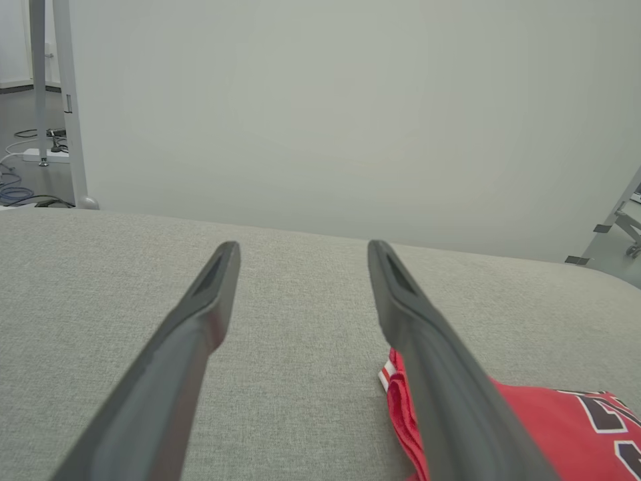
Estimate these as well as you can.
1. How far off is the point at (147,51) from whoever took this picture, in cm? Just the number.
54.1
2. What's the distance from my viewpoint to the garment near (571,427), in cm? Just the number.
24.1
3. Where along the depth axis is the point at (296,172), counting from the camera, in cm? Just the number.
68.1
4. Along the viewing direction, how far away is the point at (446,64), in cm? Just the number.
59.5
